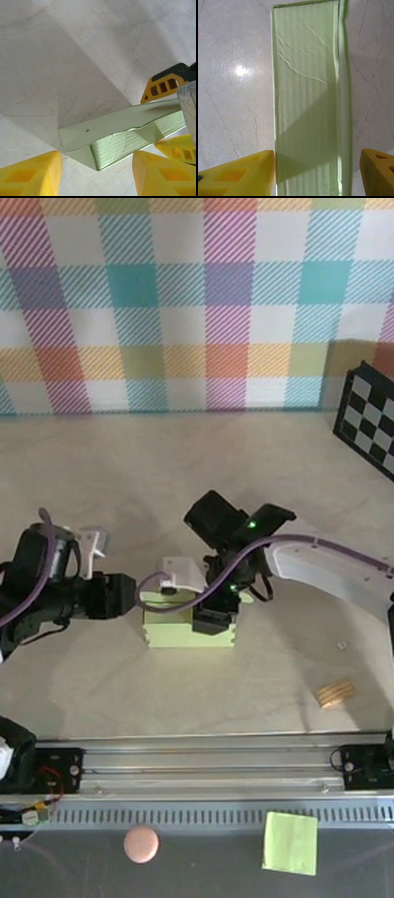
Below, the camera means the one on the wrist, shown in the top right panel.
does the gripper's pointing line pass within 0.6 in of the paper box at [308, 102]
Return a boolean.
False
